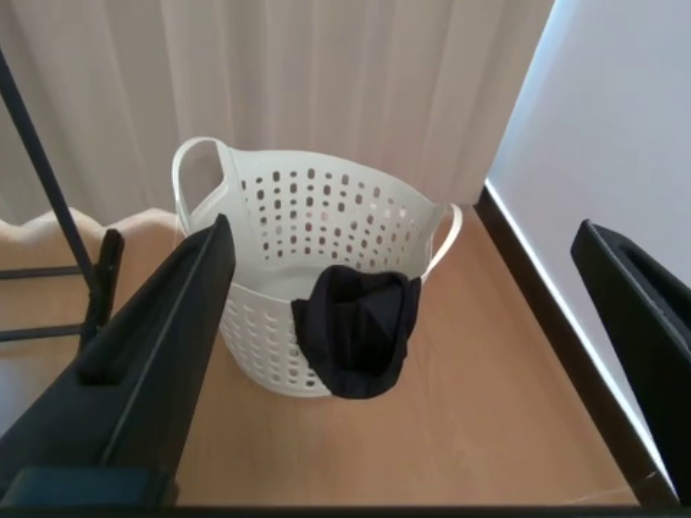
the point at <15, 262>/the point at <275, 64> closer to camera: The point at <275, 64>.
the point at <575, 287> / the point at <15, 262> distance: 123.7 cm.
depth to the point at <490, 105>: 110.5 cm.
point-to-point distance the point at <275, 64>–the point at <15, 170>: 62.3 cm.
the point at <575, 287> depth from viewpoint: 97.2 cm.
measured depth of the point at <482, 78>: 105.7 cm.
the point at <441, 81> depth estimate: 103.9 cm.
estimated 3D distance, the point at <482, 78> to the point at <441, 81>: 10.4 cm.
